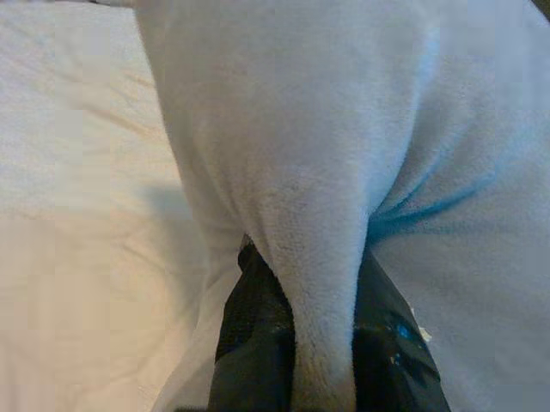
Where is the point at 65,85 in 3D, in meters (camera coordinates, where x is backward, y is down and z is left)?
(-0.523, -0.186, 0.325)

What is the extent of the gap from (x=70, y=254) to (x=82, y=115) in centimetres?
25.0

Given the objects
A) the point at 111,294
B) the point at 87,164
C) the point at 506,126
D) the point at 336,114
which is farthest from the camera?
the point at 87,164

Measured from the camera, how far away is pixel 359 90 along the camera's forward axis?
0.233 ft

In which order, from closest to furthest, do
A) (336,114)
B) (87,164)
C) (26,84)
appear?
1. (336,114)
2. (87,164)
3. (26,84)

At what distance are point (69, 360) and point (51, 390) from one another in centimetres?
2.0

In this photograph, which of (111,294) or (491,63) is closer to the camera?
(491,63)

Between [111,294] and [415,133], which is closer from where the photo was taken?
[415,133]

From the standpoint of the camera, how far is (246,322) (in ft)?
0.199

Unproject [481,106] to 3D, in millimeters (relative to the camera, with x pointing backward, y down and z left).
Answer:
(-91, -27, -53)

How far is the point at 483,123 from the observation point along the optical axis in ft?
0.298

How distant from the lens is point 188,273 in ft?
1.032

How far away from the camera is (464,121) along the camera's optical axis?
89 millimetres

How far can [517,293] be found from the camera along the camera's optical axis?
0.089 meters

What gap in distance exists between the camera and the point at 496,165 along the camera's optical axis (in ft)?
0.304

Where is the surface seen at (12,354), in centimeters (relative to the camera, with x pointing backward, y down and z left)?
(-24.0, 10.3, 18.6)

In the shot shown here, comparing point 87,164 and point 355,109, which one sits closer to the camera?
point 355,109

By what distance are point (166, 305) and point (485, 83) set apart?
272 millimetres

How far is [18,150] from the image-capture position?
1.299 ft

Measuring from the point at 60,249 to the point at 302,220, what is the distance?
321 mm

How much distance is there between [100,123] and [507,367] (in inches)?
19.97

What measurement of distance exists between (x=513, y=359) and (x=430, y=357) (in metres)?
0.040

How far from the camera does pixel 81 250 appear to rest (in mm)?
312
